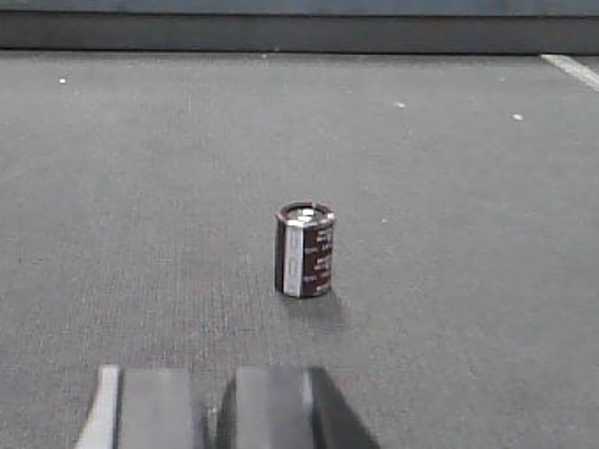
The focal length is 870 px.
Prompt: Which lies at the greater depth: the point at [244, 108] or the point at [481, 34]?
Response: the point at [481, 34]

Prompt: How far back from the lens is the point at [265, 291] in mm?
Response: 465 millimeters

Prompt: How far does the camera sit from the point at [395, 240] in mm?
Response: 528 millimeters

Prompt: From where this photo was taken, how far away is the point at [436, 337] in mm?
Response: 435 millimeters

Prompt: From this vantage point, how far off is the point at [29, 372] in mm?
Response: 385 millimeters

